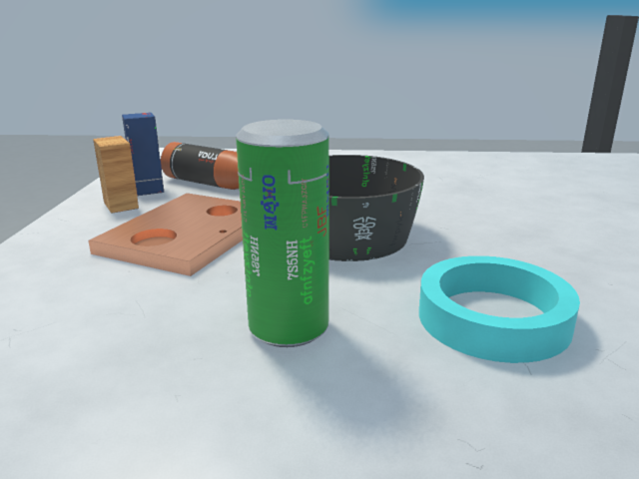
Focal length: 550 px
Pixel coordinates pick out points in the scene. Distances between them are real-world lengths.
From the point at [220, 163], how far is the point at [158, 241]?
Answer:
15.8 centimetres
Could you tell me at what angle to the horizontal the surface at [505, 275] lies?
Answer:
90°
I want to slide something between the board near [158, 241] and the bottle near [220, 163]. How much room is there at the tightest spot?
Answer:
4.5 centimetres
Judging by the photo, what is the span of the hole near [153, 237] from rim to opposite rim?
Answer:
3.9 centimetres
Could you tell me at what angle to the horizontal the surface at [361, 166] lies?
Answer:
83°
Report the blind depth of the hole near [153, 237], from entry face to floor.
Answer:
0.8 centimetres
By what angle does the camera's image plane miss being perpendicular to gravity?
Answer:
67°
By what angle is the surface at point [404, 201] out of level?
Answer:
83°
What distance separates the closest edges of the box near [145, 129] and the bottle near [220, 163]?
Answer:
1.4 centimetres
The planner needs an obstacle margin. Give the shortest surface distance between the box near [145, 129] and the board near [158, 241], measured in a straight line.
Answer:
5.4 centimetres
